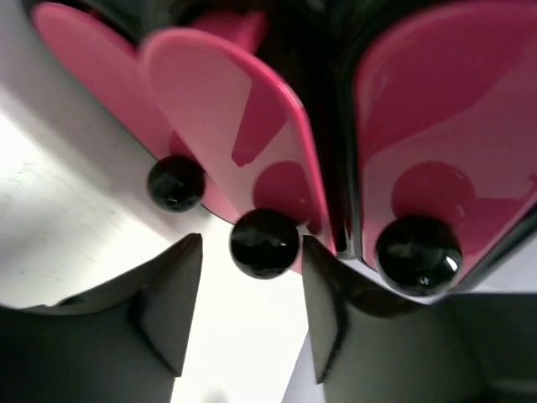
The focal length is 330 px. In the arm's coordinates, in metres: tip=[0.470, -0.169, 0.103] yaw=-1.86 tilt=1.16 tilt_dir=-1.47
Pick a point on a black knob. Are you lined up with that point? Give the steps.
Black knob: pixel (263, 241)
Spot straight below the gripper: (113, 200)
Error right in the picture: about -0.012 m (as if seen from straight overhead; perspective puts the point's pixel right of the landing spot)
Error up in the picture: about 0.013 m (as if seen from straight overhead; perspective puts the point's pixel below the landing spot)
Picture right, in the arm's axes = (cos(yaw), sin(yaw)) = (cos(-1.86), sin(-1.86)) = (-0.285, -0.958)
Picture up, in the arm's axes = (-sin(yaw), cos(yaw)) = (0.958, -0.285)
Move = error right * picture right + error up * picture up = -0.012 * (-0.285, -0.958) + 0.013 * (0.958, -0.285) = (0.016, 0.008) m
Target = tip + move = (0.470, -0.169) + (0.016, 0.008) = (0.486, -0.161) m
Length of the move = sqrt(0.016^2 + 0.008^2) = 0.018 m
Lined up (within 0.02 m)? 0.018 < 0.02, so yes
